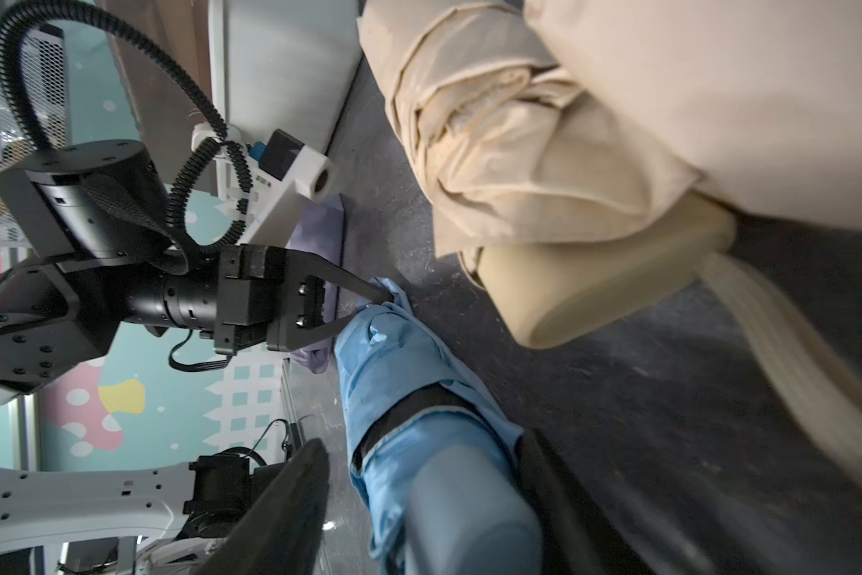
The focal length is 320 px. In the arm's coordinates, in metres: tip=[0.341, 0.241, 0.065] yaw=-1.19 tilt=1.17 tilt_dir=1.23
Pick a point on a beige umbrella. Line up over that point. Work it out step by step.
Beige umbrella: at (538, 150)
Spot straight below the gripper: (418, 464)
Error right in the picture ≈ 0.047 m
Error up in the picture ≈ 0.071 m
Picture right, in the arm's axes = (cos(yaw), sin(yaw)) = (cos(-1.19), sin(-1.19)) = (0.372, -0.928)
Picture up, in the arm's axes = (-sin(yaw), cos(yaw)) = (0.928, 0.372)
Move = error right · picture right + error up · picture up = 0.047 · (0.372, -0.928) + 0.071 · (0.928, 0.372) = (0.083, -0.017) m
Target = tip + move = (0.341, 0.241) + (0.083, -0.017) = (0.424, 0.224) m
Distance to move = √(0.083² + (-0.017)²) = 0.085 m
Lined up already (within 0.02 m)? 0.085 ≥ 0.02, so no
